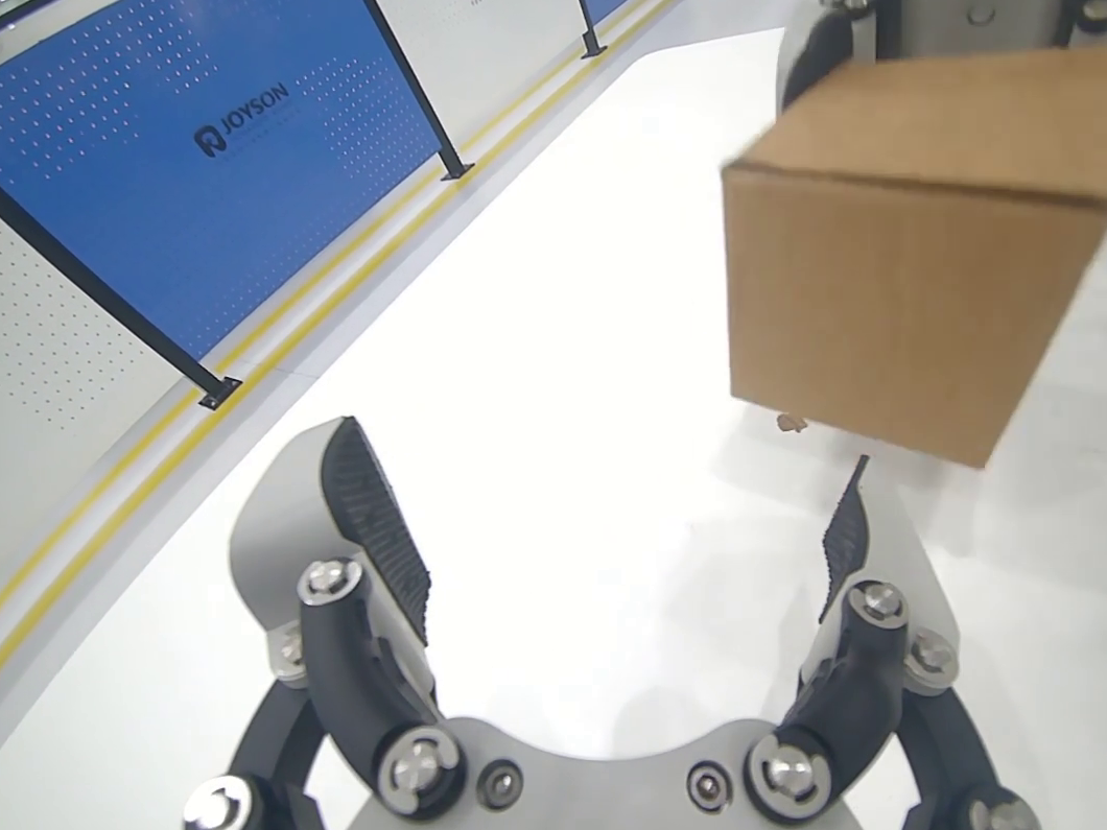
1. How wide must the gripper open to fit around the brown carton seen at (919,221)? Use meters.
Looks like 0.08 meters.
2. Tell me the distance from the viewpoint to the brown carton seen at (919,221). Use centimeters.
Close to 10 centimeters.
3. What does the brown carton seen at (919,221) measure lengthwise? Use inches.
4 inches or so.
